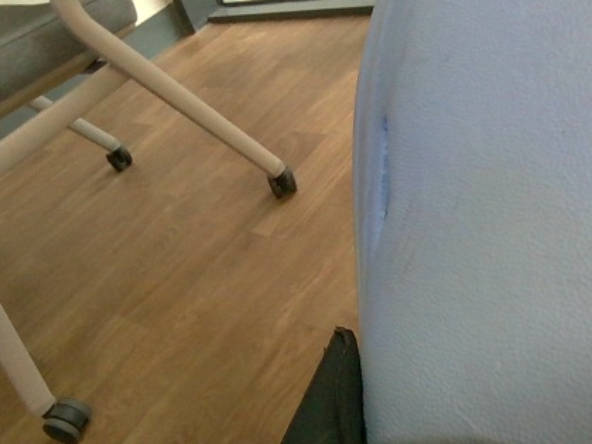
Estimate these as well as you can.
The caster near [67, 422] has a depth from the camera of 29.2 in.
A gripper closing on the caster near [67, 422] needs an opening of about 2.0 in.
